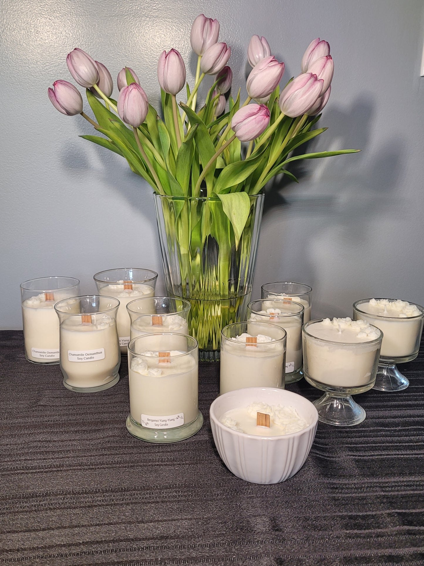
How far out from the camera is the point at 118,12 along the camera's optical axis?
3.35ft

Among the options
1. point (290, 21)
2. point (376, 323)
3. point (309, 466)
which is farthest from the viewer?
point (290, 21)

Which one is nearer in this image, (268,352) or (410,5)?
(268,352)

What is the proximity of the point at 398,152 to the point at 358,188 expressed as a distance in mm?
129

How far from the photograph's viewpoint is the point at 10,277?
45.3 inches

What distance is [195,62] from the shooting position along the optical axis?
3.42 ft

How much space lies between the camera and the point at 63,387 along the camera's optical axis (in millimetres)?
874

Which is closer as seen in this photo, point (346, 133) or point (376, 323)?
point (376, 323)

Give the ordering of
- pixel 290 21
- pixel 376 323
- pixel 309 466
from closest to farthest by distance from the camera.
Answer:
pixel 309 466 → pixel 376 323 → pixel 290 21

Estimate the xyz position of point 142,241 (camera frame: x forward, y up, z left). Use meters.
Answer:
(1.14, 0.10, 0.17)

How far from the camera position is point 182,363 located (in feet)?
2.30

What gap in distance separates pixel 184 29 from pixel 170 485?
944 millimetres

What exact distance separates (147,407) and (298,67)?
825 mm

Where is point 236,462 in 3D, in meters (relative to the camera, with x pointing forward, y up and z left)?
(0.59, -0.23, -0.03)

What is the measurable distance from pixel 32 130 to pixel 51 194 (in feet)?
0.49

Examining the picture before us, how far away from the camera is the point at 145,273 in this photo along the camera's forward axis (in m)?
1.07

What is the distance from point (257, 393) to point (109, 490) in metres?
0.24

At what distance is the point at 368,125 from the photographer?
3.58 feet

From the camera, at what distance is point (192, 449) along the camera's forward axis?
677 millimetres

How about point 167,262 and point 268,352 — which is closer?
point 268,352

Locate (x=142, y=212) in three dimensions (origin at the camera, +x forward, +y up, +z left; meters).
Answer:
(1.12, 0.17, 0.17)

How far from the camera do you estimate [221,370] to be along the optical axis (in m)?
0.79

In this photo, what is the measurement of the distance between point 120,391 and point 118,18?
817mm
